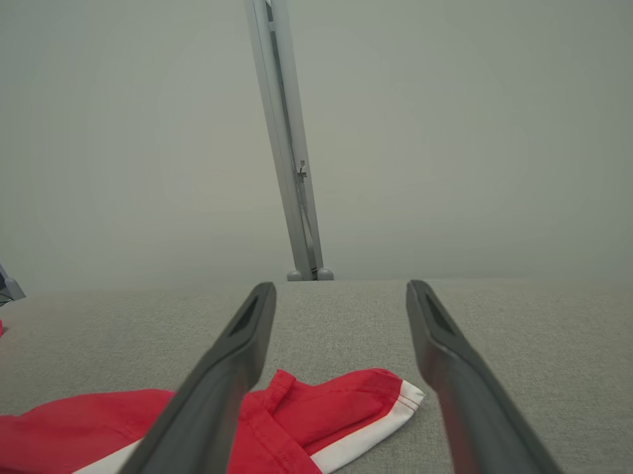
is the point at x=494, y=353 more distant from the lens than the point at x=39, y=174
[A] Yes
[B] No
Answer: [B]
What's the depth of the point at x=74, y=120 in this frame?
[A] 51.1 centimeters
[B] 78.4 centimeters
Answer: [B]
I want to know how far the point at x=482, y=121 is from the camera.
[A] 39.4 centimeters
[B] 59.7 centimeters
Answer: [B]
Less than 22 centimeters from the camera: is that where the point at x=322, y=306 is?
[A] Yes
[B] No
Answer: [B]
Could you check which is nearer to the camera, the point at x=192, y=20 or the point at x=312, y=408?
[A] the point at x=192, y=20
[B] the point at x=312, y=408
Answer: [B]
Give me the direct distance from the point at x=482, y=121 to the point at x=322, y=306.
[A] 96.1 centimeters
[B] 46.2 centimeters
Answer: [B]
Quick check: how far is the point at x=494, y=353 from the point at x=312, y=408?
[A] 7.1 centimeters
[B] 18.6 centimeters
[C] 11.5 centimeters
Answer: [B]
